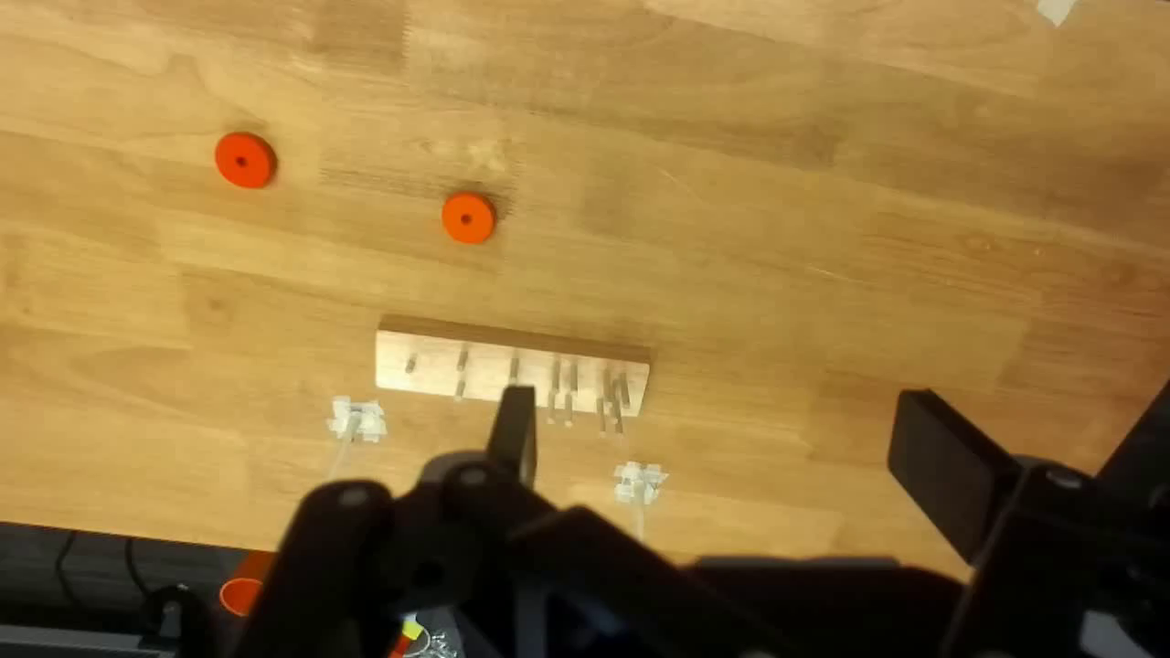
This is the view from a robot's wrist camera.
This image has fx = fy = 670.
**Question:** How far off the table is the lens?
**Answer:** ~46.1 cm

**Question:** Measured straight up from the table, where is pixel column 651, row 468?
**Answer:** ~0.0 cm

